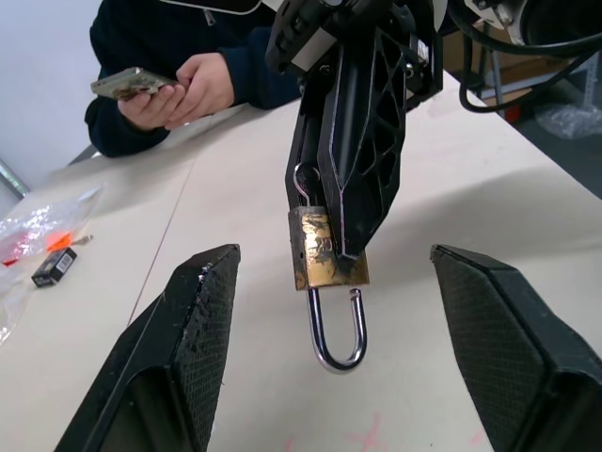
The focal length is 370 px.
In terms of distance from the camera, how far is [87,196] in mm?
632

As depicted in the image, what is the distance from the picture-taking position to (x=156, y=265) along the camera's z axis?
1.281 feet

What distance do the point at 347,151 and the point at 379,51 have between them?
40mm

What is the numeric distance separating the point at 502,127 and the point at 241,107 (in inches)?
19.88

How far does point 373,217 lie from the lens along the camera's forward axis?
0.367ft

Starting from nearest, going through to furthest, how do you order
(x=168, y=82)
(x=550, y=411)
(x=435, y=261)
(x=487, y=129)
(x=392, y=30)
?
1. (x=550, y=411)
2. (x=435, y=261)
3. (x=392, y=30)
4. (x=487, y=129)
5. (x=168, y=82)

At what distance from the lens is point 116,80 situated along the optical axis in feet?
1.582

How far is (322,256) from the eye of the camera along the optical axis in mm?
106

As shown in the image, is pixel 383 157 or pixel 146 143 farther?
pixel 146 143

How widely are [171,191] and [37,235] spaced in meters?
0.233

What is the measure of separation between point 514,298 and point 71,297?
45.0 centimetres

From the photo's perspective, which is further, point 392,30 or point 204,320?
point 392,30

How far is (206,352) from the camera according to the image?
0.072m

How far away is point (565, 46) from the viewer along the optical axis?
0.190 metres

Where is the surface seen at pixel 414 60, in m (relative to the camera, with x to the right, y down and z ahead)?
(0.044, -0.065, 0.144)

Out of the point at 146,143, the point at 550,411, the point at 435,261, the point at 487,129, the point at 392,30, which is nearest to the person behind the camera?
the point at 550,411

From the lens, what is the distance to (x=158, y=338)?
0.206 feet

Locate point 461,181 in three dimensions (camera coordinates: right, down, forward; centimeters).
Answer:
(13.5, -4.0, 31.5)

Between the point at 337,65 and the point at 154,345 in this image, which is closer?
the point at 154,345

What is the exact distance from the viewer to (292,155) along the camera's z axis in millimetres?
132

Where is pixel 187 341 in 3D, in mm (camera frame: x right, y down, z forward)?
(-20, 20, 64)

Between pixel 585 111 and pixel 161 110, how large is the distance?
137.0cm
